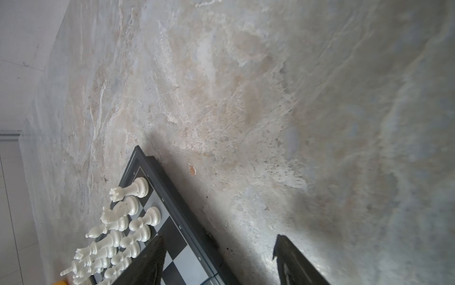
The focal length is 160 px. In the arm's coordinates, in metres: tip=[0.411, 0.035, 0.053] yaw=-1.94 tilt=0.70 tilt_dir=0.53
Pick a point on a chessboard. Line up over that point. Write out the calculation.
Chessboard: at (195, 265)
Spot straight below the gripper: (243, 219)
Error right in the picture ≈ -0.034 m
Error up in the picture ≈ -0.037 m
Picture right, in the arm's axes = (cos(yaw), sin(yaw)) = (cos(-1.94), sin(-1.94)) = (-0.361, -0.933)
Picture up, in the arm's axes = (-sin(yaw), cos(yaw)) = (0.933, -0.361)
Move = error right × picture right + error up × picture up = -0.034 × (-0.361, -0.933) + (-0.037) × (0.933, -0.361) = (-0.022, 0.045) m
Goal = tip + move = (0.411, 0.035) + (-0.022, 0.045) = (0.389, 0.080) m
Distance to move = √((-0.022)² + 0.045²) = 0.050 m
Lined up before moving (within 0.02 m)? 0.050 ≥ 0.02, so no
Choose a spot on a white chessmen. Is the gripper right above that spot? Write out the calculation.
White chessmen: at (138, 189)
Spot straight below the gripper: (243, 219)
Error right in the picture ≈ -0.091 m
Error up in the picture ≈ 0.017 m
Picture right, in the arm's axes = (cos(yaw), sin(yaw)) = (cos(-1.94), sin(-1.94)) = (-0.361, -0.933)
Picture up, in the arm's axes = (-sin(yaw), cos(yaw)) = (0.933, -0.361)
Move = error right × picture right + error up × picture up = -0.091 × (-0.361, -0.933) + 0.017 × (0.933, -0.361) = (0.049, 0.079) m
Goal = tip + move = (0.411, 0.035) + (0.049, 0.079) = (0.460, 0.114) m
Distance to move = √(0.049² + 0.079²) = 0.093 m
Lined up (within 0.02 m)? 0.093 ≥ 0.02, so no
